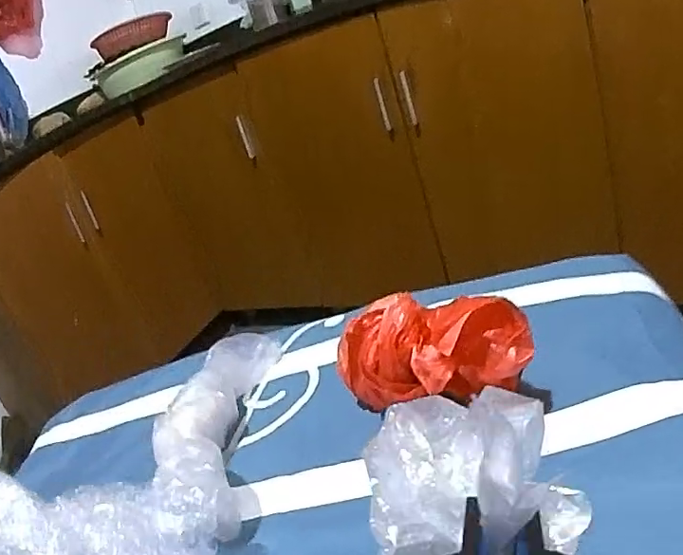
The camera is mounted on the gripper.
How far back from the lens is the point at (323, 71)? Report lengths in m. Round it. Use a full sentence. -> Looking through the camera, the point at (323, 71) is about 1.1 metres away.
Compute the depth of the point at (166, 298) in camera coordinates. Report lengths in m. Round it. Use a full sentence. -> The distance between the lens and the point at (166, 298) is 1.6 metres.
what depth is the point at (271, 336) at
Report lengths in m. Round it. Use a full sentence. -> The z-distance from the camera to the point at (271, 336) is 0.5 metres.
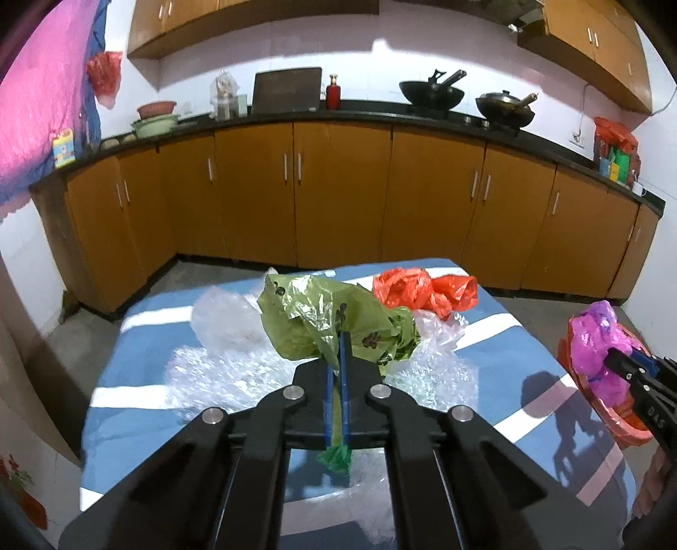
How far back from the lens is the point at (442, 287)? Report lengths in m. Round it. Use a full sentence. -> Looking through the camera, the point at (442, 287) is about 0.3 metres away.
Compute the depth of the point at (148, 276) in camera coordinates. Report lengths in m. Round it. Use a full sentence. -> The distance between the lens and the point at (148, 276) is 1.1 metres.
what depth is the point at (464, 191) at
Report lengths in m. Round it. Use a full sentence. -> The z-distance from the camera to the point at (464, 191) is 0.9 metres.
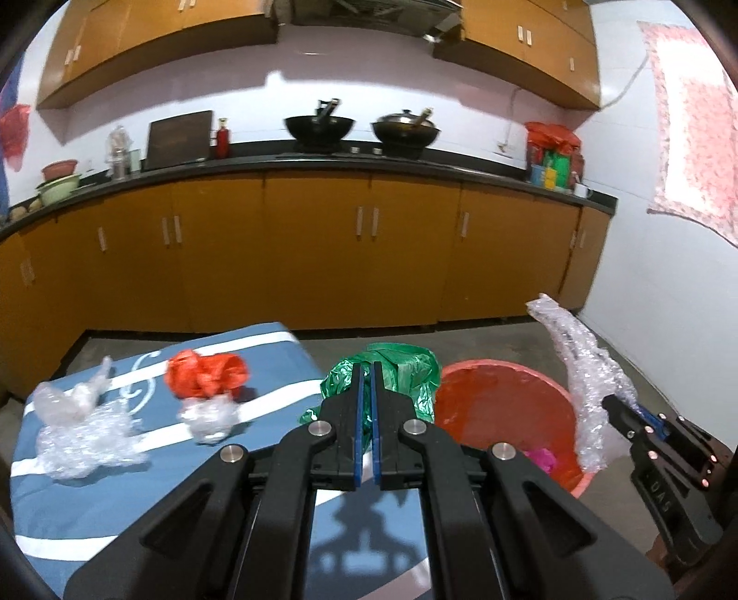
How far back from the lens is the point at (431, 200)? Report lengths in m. Round it. Use a full sentence. -> Looking through the camera, the point at (431, 200) is about 1.0 metres away.
Compute the depth of the point at (151, 226) in camera coordinates. Report lengths in m. Round it. Use a full sentence. -> The distance between the lens and the point at (151, 226) is 0.8 metres.
what depth is the point at (262, 201) at
Report lengths in m. Round it. Use a full sentence. -> The z-distance from the camera to the point at (262, 201) is 0.9 metres.
